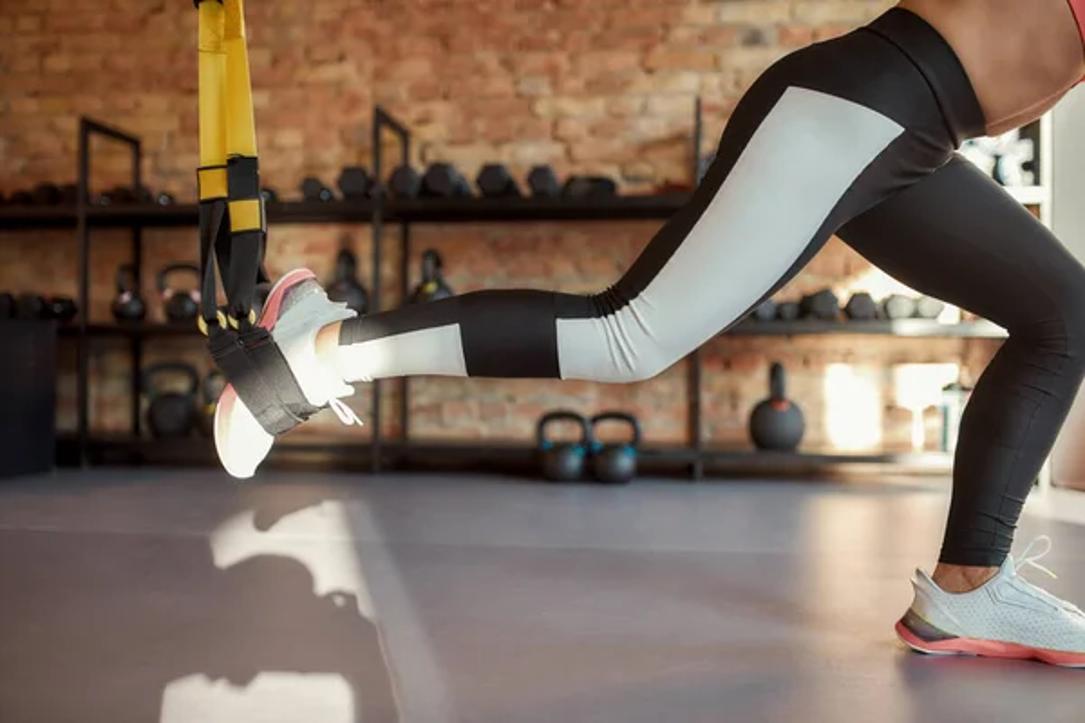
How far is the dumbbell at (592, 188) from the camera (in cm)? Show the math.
Endpoints: (562, 187), (617, 187)
Physical span ≈ 22.9 cm
Apparent span = 617 - 562 = 55 px
Focal length ≈ 870 px
Depth = focal length × physical span / apparent span = 870 × 22.9 / 55 = 362.2 cm
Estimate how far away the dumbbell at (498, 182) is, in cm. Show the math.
Endpoints: (476, 182), (515, 182)
Physical span ≈ 16.5 cm
Apparent span = 515 - 476 = 39 px
Depth = focal length × physical span / apparent span = 870 × 16.5 / 39 = 368.1 cm
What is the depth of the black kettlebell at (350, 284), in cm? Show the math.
Endpoints: (340, 248), (362, 314)
Physical span ≈ 30.9 cm
Apparent span = √((362 - 340)² + (314 - 248)²) = 70 px
Depth = focal length × physical span / apparent span = 870 × 30.9 / 70 = 384.0 cm
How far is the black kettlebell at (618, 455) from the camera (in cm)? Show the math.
Endpoints: (615, 411), (615, 483)
Physical span ≈ 28.0 cm
Apparent span = 483 - 411 = 72 px
Depth = focal length × physical span / apparent span = 870 × 28.0 / 72 = 338.3 cm
